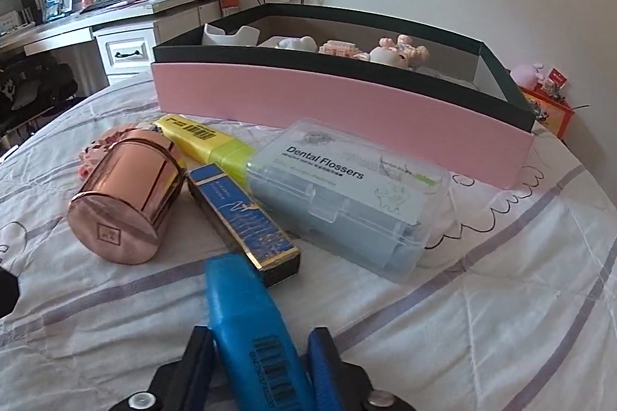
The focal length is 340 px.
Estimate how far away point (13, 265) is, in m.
0.15
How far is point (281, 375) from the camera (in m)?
0.10
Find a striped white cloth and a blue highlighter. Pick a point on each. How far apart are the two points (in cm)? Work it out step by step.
Striped white cloth: at (525, 316), depth ≈ 11.9 cm
Blue highlighter: at (271, 388), depth ≈ 9.9 cm
Gap across the image ≈ 12.1 cm
Depth gap = 11.9 − 9.9 = 2.0 cm
Straight-line distance = √(gap across the image² + depth gap²) = √(12.1² + 2.0²) = 12.3 cm
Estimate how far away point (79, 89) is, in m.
1.98
